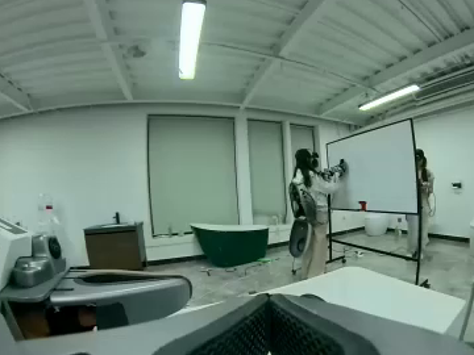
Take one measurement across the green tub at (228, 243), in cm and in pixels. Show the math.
Physical span ~ 124.9 cm
Edges: (199, 244), (267, 247)
Span in the image = sqrt((267 - 199)**2 + (247 - 244)**2) = 68 px
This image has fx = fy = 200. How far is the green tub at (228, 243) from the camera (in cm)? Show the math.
Depth = focal length * physical span / span in the image = 200 * 124.9 / 68 = 367.4 cm
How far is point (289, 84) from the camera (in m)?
3.726
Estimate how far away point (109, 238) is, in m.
2.788
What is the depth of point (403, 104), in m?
4.095
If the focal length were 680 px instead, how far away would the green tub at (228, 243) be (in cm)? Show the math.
Depth = focal length * physical span / span in the image = 680 * 124.9 / 68 = 1249.0 cm
